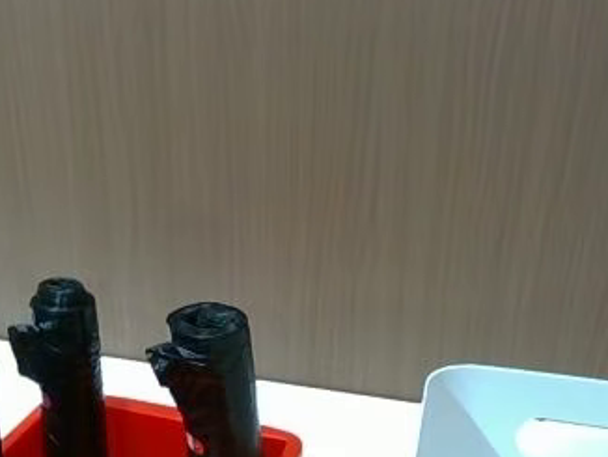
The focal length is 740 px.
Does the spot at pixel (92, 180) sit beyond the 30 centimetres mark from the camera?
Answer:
Yes
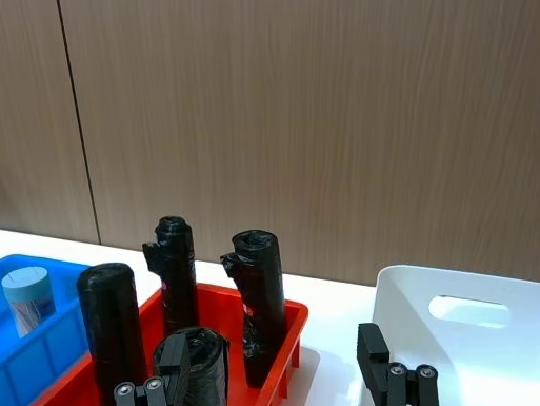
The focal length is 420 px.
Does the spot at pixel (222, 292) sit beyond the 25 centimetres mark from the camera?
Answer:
Yes
